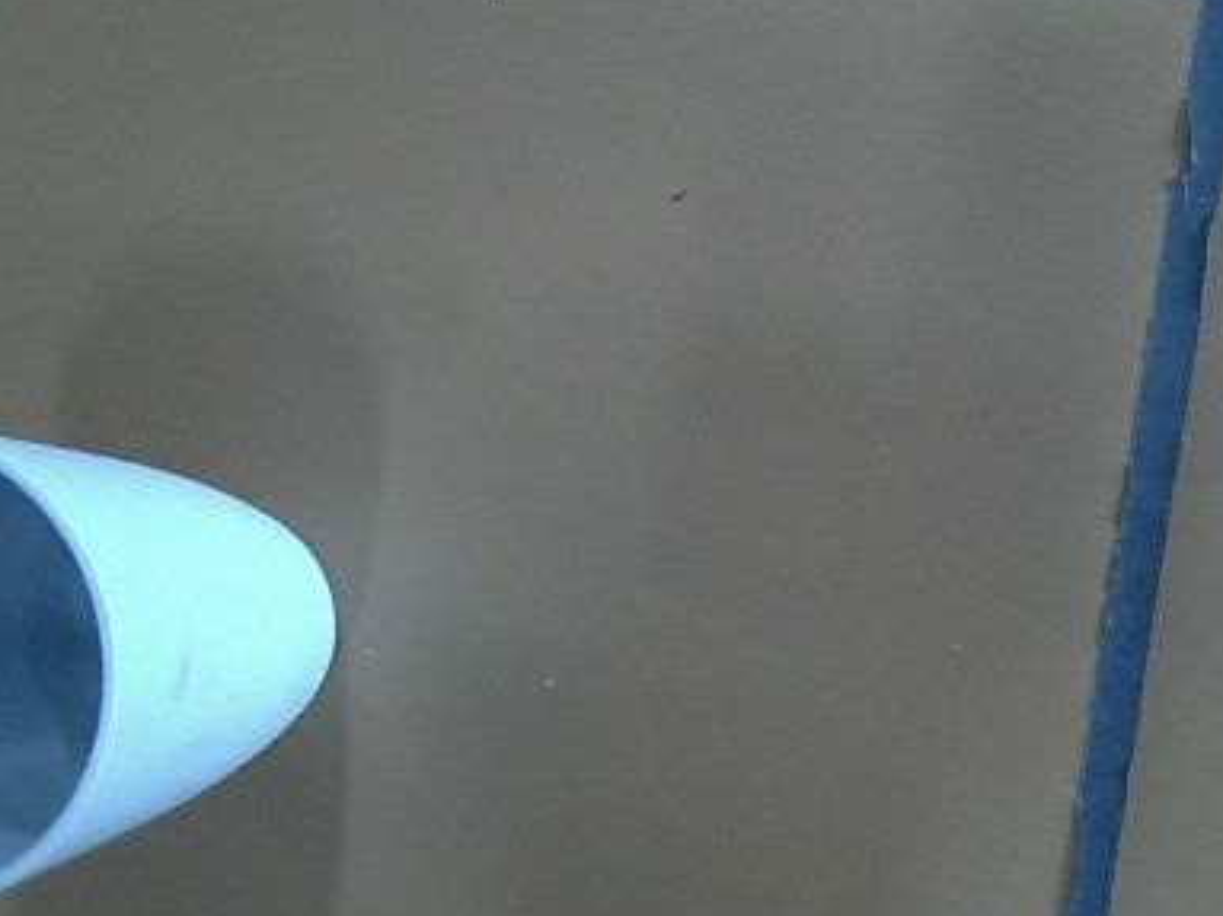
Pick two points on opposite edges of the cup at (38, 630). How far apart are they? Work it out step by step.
Actual size ≈ 6.9 cm
Edge pixels: (38, 445), (38, 872)
Size in the image = 872 − 445 = 427 px
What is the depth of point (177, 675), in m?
0.251
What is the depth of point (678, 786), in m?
0.323
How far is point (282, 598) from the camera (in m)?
0.304
